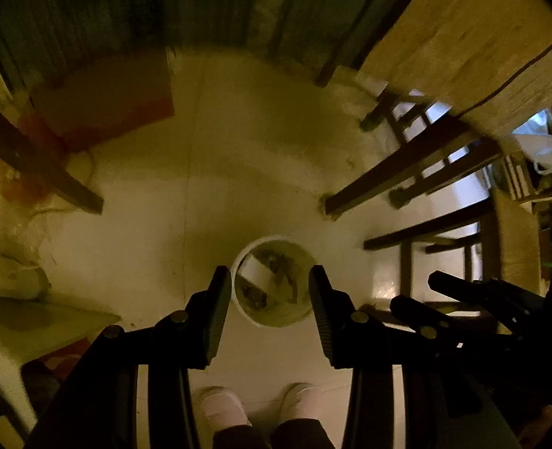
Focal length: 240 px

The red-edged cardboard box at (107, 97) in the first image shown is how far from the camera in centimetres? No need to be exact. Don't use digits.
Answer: Forty centimetres
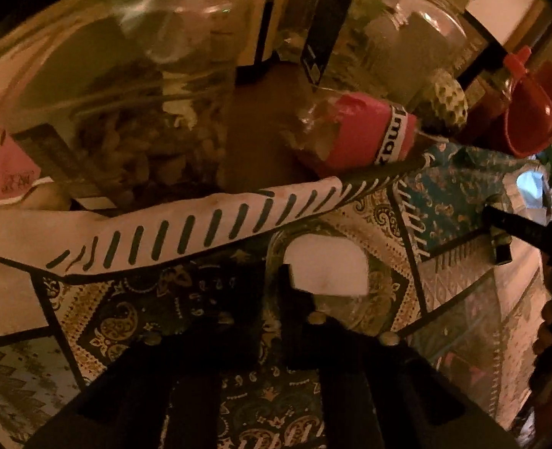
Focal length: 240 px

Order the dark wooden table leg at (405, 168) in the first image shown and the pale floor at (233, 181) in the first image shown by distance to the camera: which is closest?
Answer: The dark wooden table leg
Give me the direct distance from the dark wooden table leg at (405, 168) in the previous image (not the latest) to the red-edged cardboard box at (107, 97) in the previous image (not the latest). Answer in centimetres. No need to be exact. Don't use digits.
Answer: Sixty-seven centimetres
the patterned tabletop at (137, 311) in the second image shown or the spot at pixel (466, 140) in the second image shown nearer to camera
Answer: The patterned tabletop at (137, 311) in the second image shown
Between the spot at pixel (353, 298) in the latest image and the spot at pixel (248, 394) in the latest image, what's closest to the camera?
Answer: The spot at pixel (248, 394) in the latest image
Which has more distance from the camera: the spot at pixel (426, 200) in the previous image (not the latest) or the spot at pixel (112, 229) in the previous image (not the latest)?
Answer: The spot at pixel (426, 200) in the previous image (not the latest)
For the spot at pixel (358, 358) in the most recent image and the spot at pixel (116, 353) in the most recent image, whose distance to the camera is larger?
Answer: The spot at pixel (116, 353) in the most recent image
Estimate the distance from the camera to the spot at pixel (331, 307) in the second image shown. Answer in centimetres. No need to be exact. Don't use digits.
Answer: Twelve centimetres
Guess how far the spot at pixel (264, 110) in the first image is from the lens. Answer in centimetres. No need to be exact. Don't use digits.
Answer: Sixty-nine centimetres
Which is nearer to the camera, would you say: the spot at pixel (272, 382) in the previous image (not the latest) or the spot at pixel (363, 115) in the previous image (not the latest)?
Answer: The spot at pixel (272, 382) in the previous image (not the latest)
